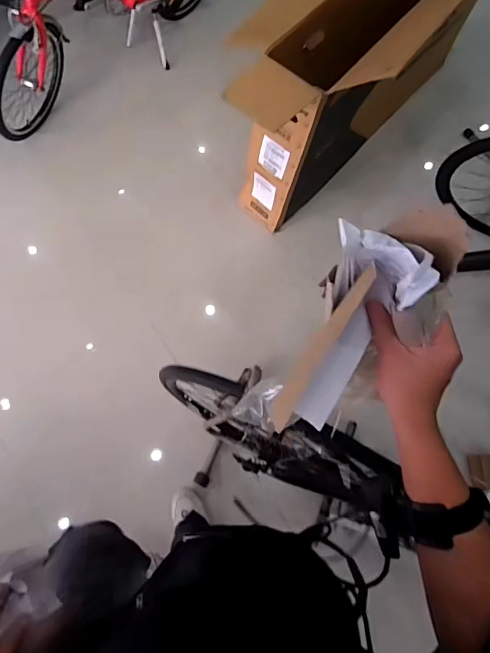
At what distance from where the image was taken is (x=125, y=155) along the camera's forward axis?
2.125 m

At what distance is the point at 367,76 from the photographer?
1.010 meters

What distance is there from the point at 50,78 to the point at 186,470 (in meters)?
1.703

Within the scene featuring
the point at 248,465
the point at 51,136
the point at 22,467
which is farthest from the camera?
the point at 51,136

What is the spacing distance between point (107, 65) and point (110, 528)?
1.954m

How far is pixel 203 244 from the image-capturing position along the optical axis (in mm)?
1800

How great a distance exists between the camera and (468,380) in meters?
1.831

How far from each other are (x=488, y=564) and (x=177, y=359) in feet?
4.550

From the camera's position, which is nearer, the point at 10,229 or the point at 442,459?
the point at 442,459

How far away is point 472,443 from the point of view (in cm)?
182.7

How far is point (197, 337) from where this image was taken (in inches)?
68.66

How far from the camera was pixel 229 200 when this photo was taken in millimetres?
1880

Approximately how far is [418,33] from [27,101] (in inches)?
59.95

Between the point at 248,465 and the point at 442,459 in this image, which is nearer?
the point at 442,459

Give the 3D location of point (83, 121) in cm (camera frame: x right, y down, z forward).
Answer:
(-78.3, -99.3, 195.5)

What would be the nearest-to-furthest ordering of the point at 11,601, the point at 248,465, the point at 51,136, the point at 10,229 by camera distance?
the point at 11,601 < the point at 248,465 < the point at 51,136 < the point at 10,229

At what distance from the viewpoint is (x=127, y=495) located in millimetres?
1596

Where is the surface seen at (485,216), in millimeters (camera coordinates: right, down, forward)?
(1001, -475, 1865)

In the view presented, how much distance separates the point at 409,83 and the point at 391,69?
40.50 inches

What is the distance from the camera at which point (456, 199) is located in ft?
5.569

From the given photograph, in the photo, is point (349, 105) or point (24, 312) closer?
point (349, 105)

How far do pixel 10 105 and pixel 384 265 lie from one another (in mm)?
1803

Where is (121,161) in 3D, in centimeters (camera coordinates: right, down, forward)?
(-63.8, -85.3, 212.3)
